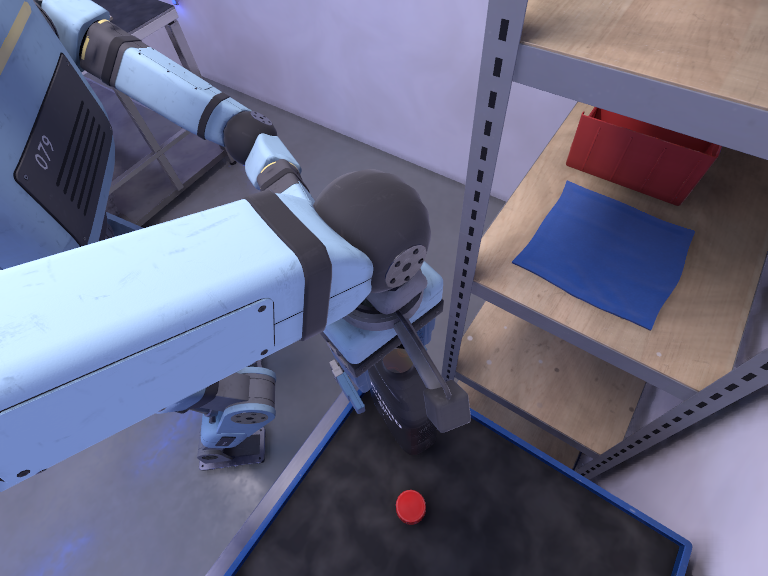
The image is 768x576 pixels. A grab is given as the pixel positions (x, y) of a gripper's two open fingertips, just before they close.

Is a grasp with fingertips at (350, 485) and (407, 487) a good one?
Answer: No

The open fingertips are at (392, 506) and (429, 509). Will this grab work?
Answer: Yes

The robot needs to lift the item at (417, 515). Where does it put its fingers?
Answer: [[389, 509], [432, 507]]

